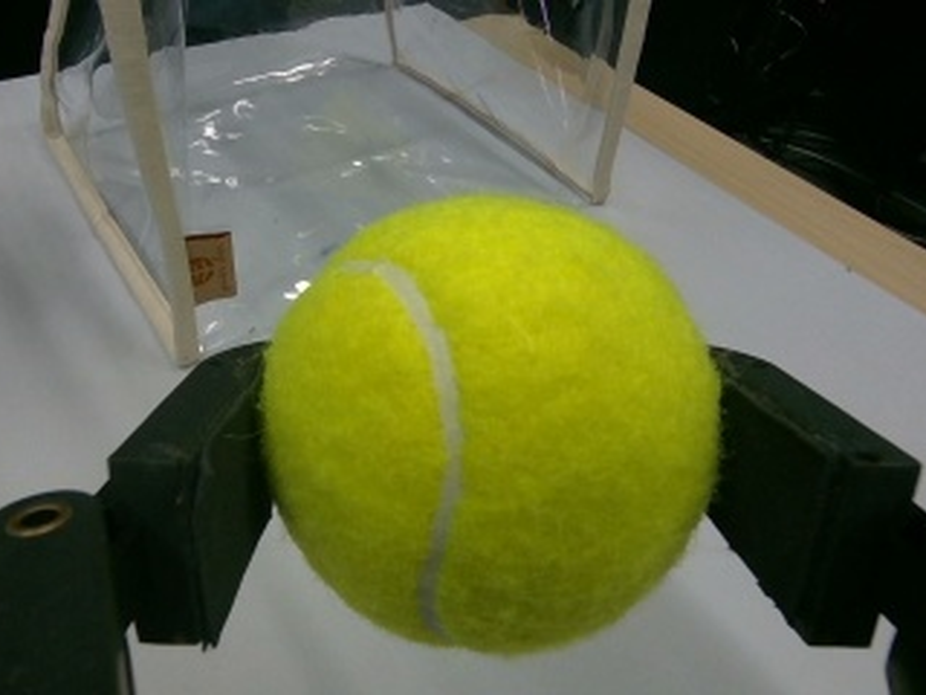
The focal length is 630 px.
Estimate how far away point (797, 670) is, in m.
0.20
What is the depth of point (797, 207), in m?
0.41
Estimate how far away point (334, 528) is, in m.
0.06
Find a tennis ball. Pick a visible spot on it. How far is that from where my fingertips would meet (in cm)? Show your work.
Where the fingertips would meet: at (476, 394), depth ≈ 11.2 cm
Tennis ball: at (490, 389), depth ≈ 5.6 cm
Ahead = object depth - fingertip depth = 5.6 - 11.2 = -5.6 cm
Right of the fingertips ≈ -0.3 cm
Down from the fingertips ≈ -0.5 cm
Straight-line distance = sqrt(ahead^2 + right^2 + down^2) = sqrt((-5.6)^2 + (-0.3)^2 + (-0.5)^2) = 5.6 cm
